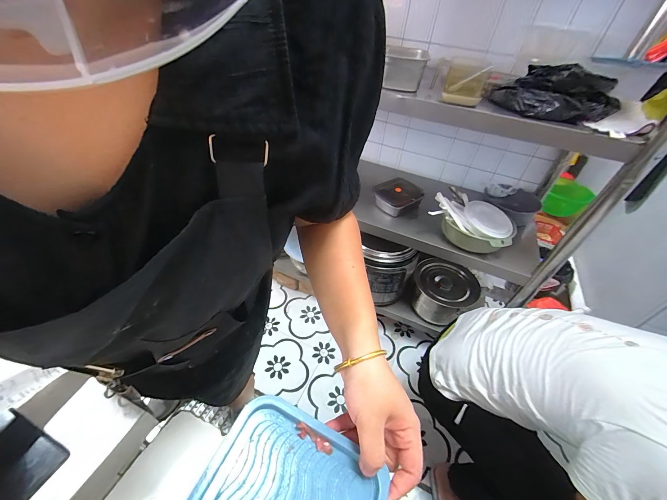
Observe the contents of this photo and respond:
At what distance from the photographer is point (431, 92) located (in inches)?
30.50

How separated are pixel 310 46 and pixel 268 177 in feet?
0.277

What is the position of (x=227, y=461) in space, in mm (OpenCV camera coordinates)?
(-89, 179, 241)

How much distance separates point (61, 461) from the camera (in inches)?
13.19

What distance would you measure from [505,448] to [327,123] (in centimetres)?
80.9

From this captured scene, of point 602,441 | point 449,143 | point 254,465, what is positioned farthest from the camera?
point 449,143

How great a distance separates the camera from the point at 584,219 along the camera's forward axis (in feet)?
2.244

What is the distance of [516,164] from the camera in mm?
1098

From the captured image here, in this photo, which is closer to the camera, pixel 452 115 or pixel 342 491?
pixel 342 491

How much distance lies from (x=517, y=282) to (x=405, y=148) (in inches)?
28.26

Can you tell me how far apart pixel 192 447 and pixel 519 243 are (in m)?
1.216

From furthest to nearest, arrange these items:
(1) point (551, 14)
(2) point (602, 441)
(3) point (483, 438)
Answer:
(1) point (551, 14), (3) point (483, 438), (2) point (602, 441)

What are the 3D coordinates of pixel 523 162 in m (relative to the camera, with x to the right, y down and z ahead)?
(0.722, -0.334, 1.080)

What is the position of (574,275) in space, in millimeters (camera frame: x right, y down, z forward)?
(1457, 156, 1720)

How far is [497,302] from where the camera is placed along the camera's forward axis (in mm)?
1488

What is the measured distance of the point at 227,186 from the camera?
19.7cm

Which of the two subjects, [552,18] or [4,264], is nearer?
[4,264]

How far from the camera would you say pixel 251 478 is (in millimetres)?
238

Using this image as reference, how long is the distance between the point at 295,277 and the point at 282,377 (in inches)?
17.88

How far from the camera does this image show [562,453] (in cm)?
54.6

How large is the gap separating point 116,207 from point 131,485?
401mm

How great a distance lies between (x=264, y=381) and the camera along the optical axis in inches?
45.59
